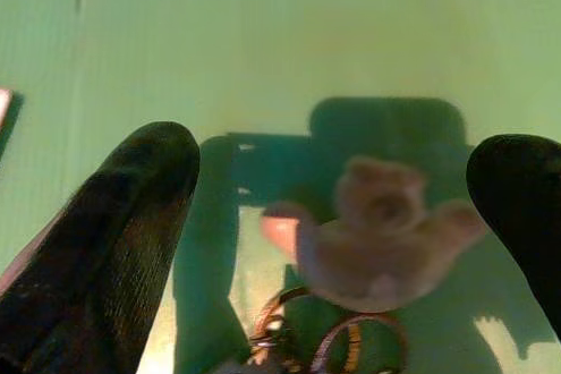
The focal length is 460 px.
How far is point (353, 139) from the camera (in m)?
0.13
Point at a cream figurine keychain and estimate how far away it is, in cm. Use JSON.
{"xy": [388, 251], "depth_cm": 11.1}
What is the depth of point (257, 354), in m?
0.11
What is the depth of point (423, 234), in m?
0.11
